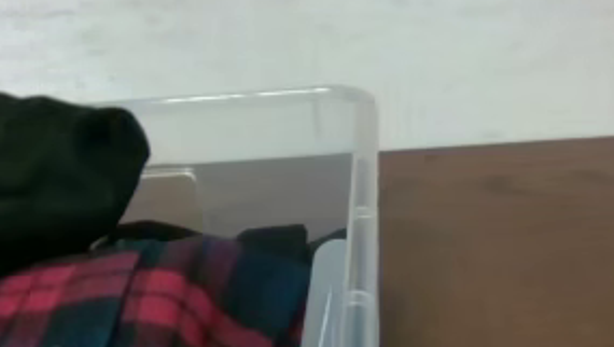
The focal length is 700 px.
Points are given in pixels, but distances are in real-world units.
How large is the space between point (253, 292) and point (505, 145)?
15.04 inches

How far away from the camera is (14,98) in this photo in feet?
1.146

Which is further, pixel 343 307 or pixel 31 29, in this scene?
pixel 31 29

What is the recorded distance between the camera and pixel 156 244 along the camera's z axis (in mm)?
278

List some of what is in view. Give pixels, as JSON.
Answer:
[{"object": "clear wall", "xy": [341, 294]}]

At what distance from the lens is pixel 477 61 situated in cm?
57.4

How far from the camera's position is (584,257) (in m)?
0.429

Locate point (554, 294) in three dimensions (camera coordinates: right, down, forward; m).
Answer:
(0.148, 0.072, 0.400)

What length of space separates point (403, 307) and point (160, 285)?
0.196 m

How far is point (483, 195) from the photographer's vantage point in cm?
52.0

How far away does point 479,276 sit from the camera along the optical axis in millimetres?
426

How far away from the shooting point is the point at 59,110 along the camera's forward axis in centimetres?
33.5

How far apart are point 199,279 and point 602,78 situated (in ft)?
1.433

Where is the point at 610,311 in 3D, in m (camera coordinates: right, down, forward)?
(0.173, 0.078, 0.378)

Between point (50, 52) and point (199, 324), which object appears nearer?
point (199, 324)

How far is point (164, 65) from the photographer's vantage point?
1.963 feet

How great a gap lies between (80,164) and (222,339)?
0.102 m

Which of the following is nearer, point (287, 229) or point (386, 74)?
point (287, 229)
